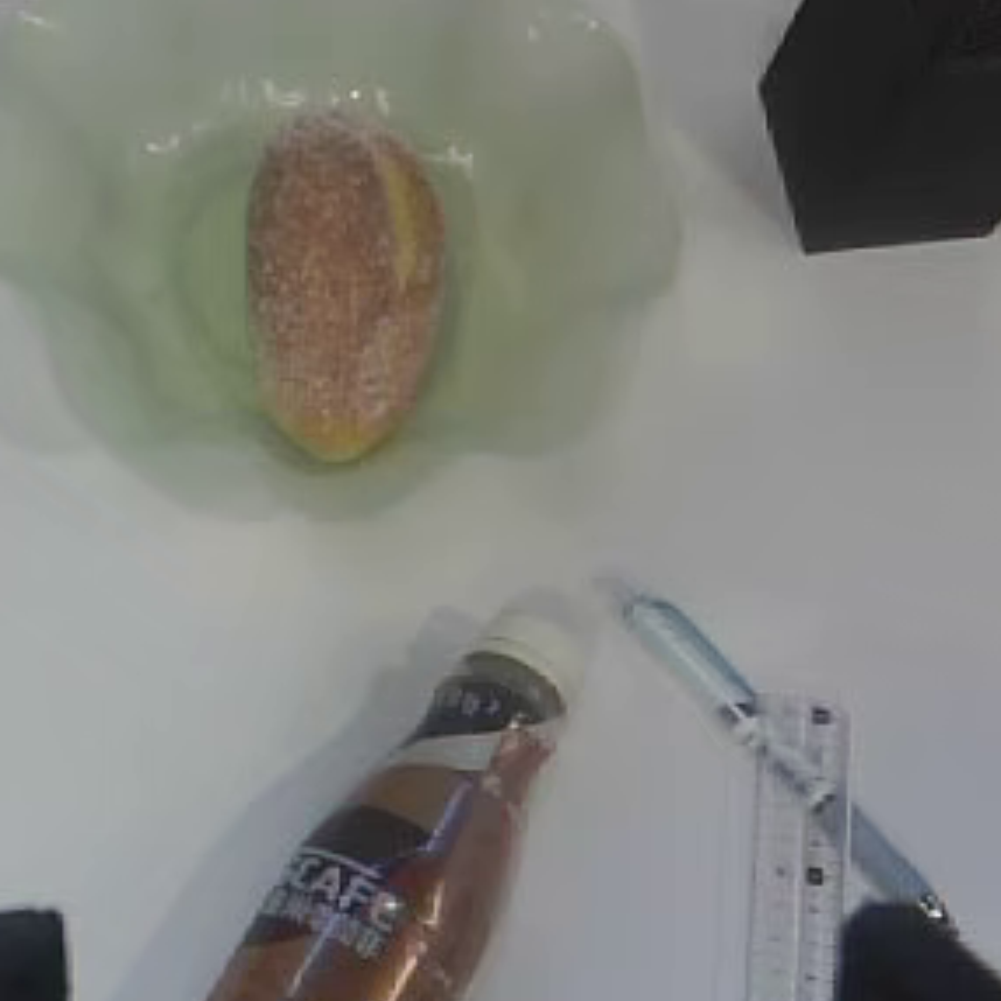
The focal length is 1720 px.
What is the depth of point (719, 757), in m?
0.533
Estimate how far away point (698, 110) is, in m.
0.621
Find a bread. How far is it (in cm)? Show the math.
Location: (341, 211)
Opposite edges: (344, 117), (344, 460)
Apparent span = 460 − 117 = 343 px
True span ≈ 10.6 cm
Depth = focal length × true span ÷ apparent span = 1720 × 10.6 ÷ 343 = 53.2 cm
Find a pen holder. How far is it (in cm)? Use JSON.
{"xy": [964, 29], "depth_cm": 51.1}
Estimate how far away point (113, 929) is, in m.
0.492
